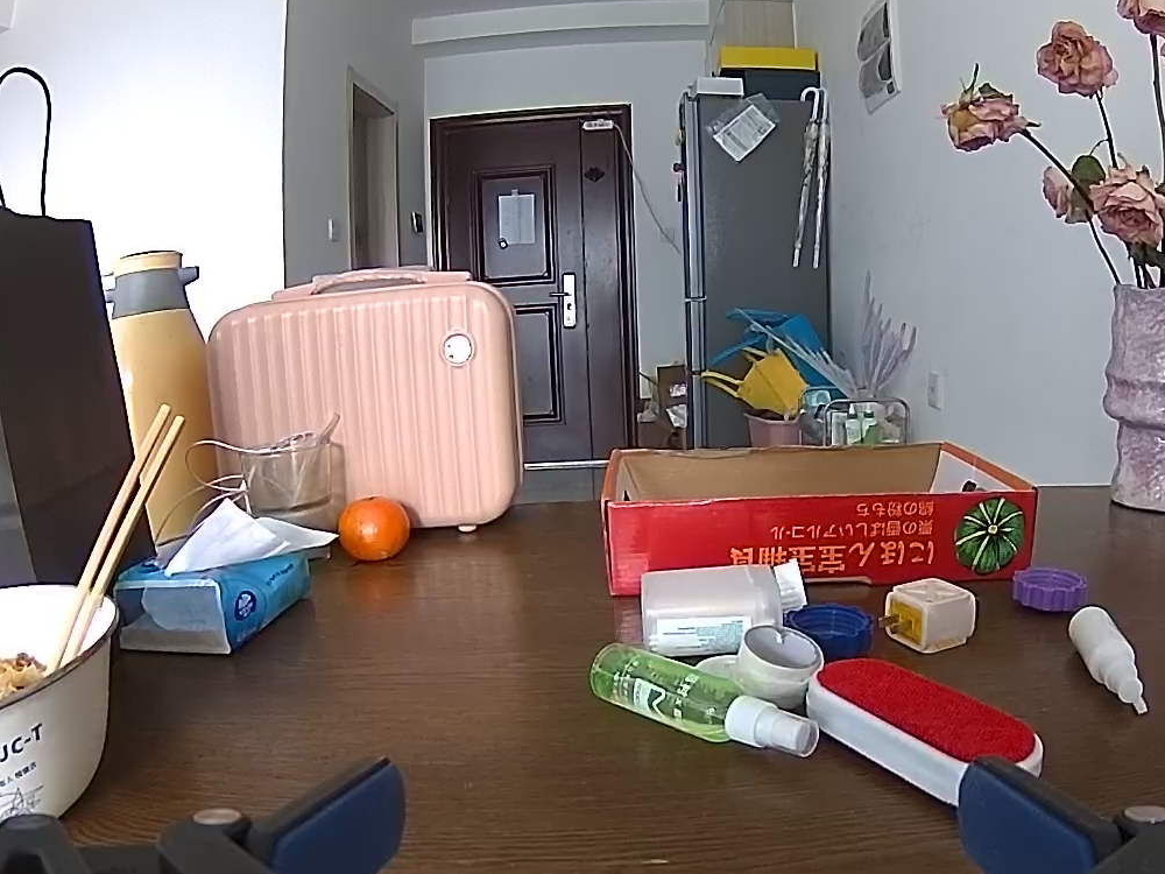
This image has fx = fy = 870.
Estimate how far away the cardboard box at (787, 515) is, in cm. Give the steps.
Real size ≈ 32.4 cm
Edge pixels: (603, 523), (1035, 506)
Size in pixels = √((1035 − 603)² + (523 − 506)²) = 432 px
Distance from the camera = focal length × real size / size in pixels = 870 × 32.4 / 432 = 65.2 cm
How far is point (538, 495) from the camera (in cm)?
434.9
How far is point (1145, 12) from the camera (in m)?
0.61
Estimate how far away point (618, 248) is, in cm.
482.4
